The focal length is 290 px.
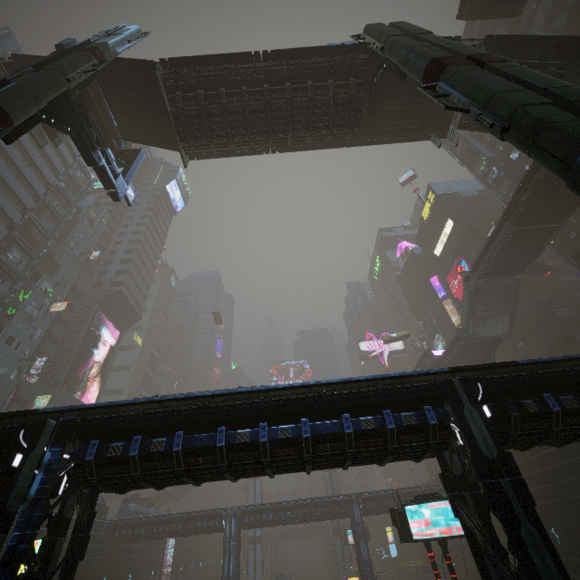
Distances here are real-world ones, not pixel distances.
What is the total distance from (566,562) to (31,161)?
66.3 meters

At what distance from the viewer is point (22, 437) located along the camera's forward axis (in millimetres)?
9383

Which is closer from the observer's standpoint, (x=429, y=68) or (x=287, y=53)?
(x=429, y=68)

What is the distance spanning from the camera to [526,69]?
7.86 m

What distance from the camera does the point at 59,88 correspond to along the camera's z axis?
1181cm

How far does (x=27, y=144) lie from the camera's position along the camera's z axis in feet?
120

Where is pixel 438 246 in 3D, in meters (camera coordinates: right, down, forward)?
(26.78, -7.78, 52.41)

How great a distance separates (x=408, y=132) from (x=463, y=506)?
70.0ft

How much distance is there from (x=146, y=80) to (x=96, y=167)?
6.23 meters

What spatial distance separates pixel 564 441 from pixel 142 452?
1448 cm

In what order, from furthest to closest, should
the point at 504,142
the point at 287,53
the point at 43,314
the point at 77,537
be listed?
the point at 43,314, the point at 504,142, the point at 287,53, the point at 77,537

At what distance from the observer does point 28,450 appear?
917 centimetres

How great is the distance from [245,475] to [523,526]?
26.3 feet

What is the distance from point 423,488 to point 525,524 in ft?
112

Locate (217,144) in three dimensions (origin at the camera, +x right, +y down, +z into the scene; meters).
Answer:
(-4.70, -9.50, 18.94)

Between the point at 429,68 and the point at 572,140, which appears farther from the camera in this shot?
the point at 429,68

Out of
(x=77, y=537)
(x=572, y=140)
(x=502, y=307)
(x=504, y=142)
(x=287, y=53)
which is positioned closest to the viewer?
(x=572, y=140)

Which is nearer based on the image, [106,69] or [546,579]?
[546,579]

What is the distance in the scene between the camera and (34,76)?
447 inches

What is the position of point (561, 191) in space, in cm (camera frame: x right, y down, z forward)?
(2021, -732, 2159)

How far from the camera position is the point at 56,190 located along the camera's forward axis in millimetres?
44906

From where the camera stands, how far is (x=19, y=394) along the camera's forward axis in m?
37.3

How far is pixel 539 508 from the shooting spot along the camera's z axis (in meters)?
22.6
